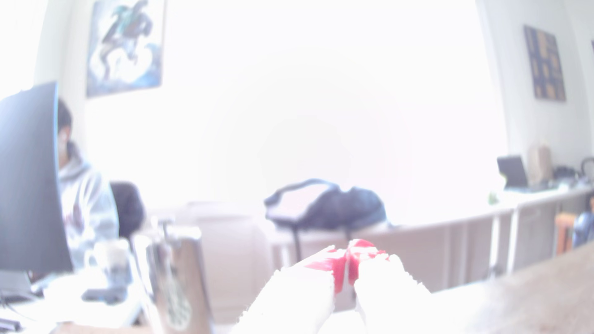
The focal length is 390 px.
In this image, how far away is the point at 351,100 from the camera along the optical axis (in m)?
1.452
